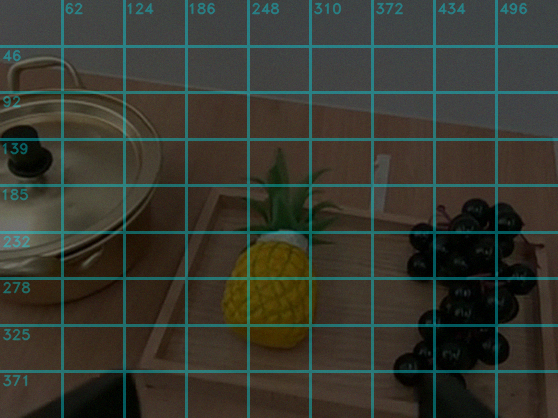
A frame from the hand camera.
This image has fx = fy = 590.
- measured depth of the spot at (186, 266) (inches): 16.5
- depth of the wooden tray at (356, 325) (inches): 15.6
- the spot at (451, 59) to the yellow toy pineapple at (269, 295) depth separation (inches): 6.0
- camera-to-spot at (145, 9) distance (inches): 21.3
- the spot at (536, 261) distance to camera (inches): 16.3
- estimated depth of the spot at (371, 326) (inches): 15.6
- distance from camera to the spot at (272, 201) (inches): 15.9
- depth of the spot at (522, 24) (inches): 18.3
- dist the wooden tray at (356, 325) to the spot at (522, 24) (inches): 11.1
